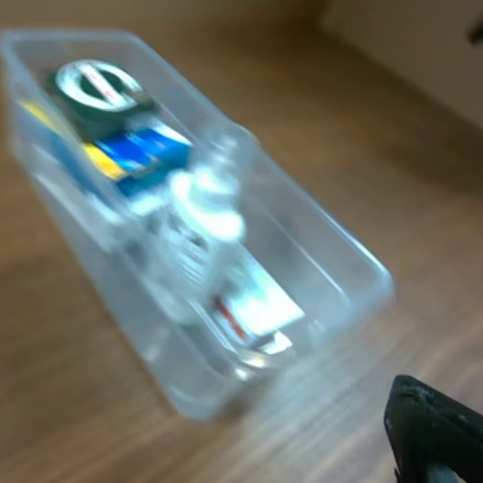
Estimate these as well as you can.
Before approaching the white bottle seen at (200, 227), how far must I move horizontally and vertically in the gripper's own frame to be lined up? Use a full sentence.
The sideways and vertical offset from the gripper's axis to the white bottle seen at (200, 227) is 0.5 inches to the right and 1.3 inches down.
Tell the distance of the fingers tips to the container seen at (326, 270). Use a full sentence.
From the end effector fingertips to the container seen at (326, 270) it is 9.0 inches.
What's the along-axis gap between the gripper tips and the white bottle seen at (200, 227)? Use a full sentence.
To be level with the white bottle seen at (200, 227), the gripper must still advance 6.5 inches.
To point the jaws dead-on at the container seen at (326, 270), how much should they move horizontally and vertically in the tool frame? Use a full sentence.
The in-plane displacement from the gripper axis to the container seen at (326, 270) amounts to 4.0 inches to the right and 3.0 inches down.
